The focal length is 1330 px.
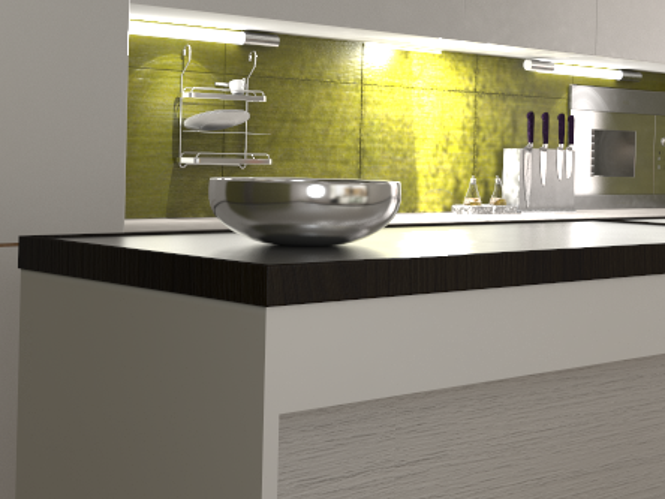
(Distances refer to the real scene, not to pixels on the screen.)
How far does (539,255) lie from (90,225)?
1.36m

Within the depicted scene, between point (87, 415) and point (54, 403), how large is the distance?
0.10 m

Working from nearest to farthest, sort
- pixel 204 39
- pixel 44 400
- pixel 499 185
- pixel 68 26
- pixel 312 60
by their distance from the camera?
pixel 44 400, pixel 68 26, pixel 204 39, pixel 312 60, pixel 499 185

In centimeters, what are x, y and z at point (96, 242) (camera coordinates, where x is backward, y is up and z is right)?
(-219, 1, -37)

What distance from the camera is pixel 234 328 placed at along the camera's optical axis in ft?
5.92

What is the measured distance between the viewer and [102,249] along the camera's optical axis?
2048 mm

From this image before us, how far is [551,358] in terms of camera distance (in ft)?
6.96

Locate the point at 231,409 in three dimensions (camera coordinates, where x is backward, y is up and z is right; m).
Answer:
(-1.81, -0.21, -0.13)

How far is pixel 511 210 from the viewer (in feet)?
14.7

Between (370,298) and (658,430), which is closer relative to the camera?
(370,298)

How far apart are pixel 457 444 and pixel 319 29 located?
181 centimetres

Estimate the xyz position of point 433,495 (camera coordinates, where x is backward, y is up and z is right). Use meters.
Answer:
(-2.26, -0.41, 0.17)

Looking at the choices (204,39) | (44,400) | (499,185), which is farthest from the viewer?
(499,185)

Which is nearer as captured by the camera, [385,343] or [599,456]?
[385,343]

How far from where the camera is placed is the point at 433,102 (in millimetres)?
4421

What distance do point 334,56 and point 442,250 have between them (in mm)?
2129

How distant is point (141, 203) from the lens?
3739 millimetres

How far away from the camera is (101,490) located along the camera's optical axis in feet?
6.80

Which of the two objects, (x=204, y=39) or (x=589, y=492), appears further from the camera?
(x=204, y=39)

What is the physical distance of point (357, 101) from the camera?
13.8ft

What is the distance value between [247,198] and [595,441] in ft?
2.95

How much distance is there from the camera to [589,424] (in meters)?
2.52

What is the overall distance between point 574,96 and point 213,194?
9.73 ft
